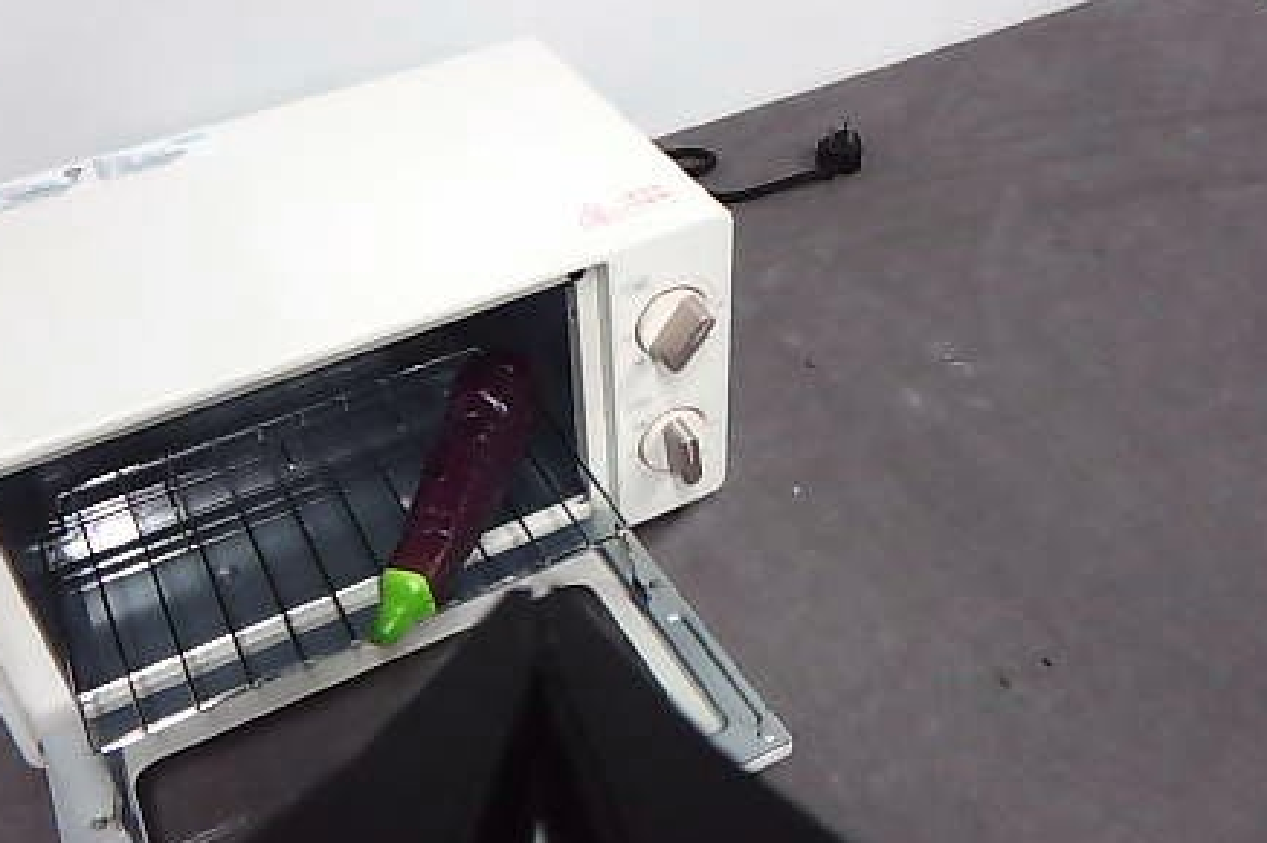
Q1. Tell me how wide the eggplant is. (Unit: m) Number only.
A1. 0.034

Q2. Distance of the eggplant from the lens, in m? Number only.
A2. 0.604

